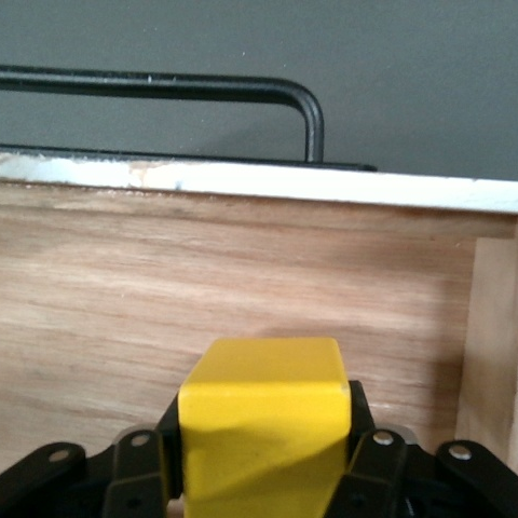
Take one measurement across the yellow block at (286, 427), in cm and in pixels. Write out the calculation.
True size ≈ 4.9 cm
Endpoints: (181, 427), (349, 427)
Size in the image = 349 - 181 = 168 px
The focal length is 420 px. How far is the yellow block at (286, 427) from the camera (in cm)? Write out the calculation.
Depth = focal length · true size / size in the image = 420 · 4.9 / 168 = 12.2 cm
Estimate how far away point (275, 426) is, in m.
0.12
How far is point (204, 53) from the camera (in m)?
0.29
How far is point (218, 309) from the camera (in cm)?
19.6
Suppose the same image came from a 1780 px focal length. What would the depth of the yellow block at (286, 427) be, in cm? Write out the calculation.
Depth = focal length · true size / size in the image = 1780 · 4.9 / 168 = 51.9 cm
